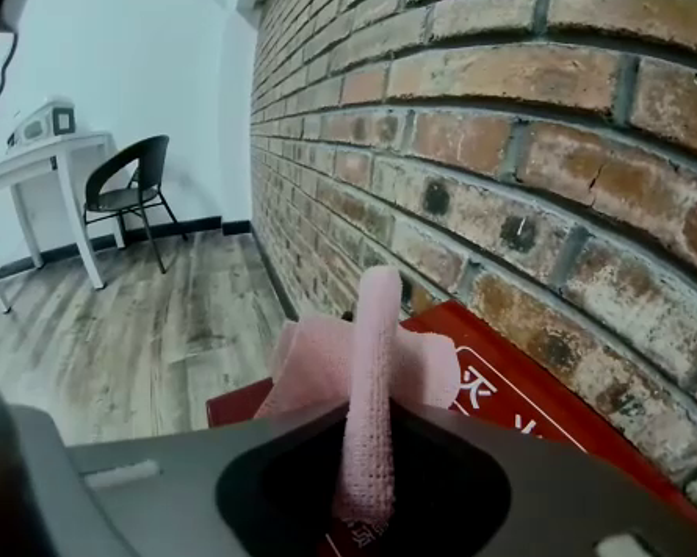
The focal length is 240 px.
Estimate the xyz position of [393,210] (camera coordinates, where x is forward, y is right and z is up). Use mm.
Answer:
(272, 53, 82)

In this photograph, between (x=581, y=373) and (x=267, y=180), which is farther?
(x=267, y=180)

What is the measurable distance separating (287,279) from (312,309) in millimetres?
271

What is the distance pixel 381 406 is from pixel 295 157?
2.033 ft

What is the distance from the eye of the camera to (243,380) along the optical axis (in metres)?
0.677

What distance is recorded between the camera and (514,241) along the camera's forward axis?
0.497 ft

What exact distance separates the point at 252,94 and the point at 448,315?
1.554m

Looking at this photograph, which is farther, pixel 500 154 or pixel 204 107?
pixel 204 107

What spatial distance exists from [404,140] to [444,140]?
5.6cm

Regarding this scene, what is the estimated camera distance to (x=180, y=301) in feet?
3.151

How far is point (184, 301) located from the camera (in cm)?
96.2

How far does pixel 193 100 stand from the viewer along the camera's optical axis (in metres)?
1.117

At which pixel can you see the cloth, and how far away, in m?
(376, 346), 0.101 m

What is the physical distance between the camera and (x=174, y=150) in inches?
48.90

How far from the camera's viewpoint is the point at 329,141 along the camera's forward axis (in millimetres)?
388

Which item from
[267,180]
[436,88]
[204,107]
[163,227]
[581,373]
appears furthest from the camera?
[163,227]

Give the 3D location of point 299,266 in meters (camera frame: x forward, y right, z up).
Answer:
(0.680, -0.141, 0.034)

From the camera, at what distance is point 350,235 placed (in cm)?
38.1
